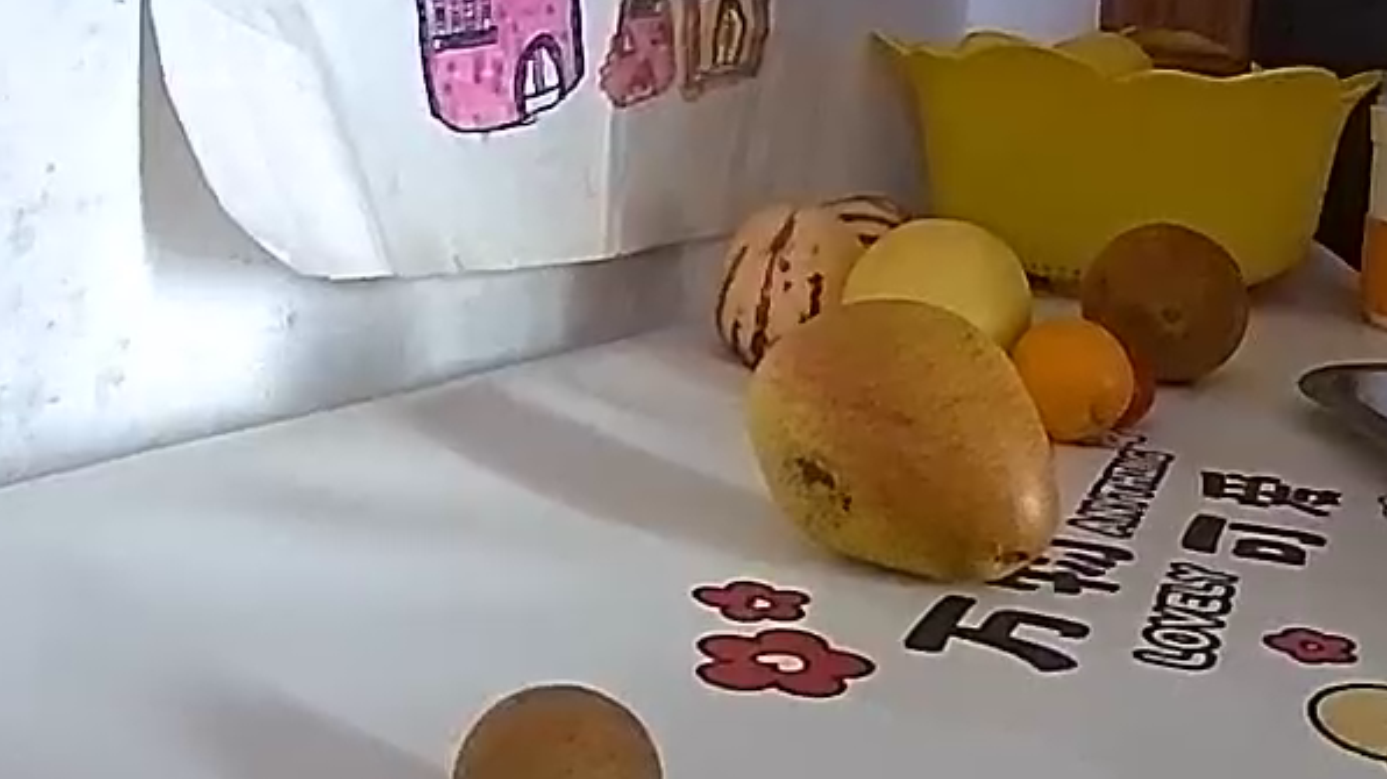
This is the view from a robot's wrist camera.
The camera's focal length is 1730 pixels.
### If you cropped inward from the left edge of this photo, which would be cut off first, the brown round fruit at (1169, 289) or the big yellow fruit at (897, 438)?
the big yellow fruit

### Scanning the photo from top to bottom, do you reach the brown round fruit at (1169, 289) after the big yellow fruit at (897, 438)?
no

### Does the big yellow fruit at (897, 438) fail to be nearer the camera than the brown round fruit at (1169, 289)?
no

### If the big yellow fruit at (897, 438) and the brown round fruit at (1169, 289) are sorted by x with reverse=False, which ends up last, the big yellow fruit at (897, 438) or the brown round fruit at (1169, 289)?
the brown round fruit

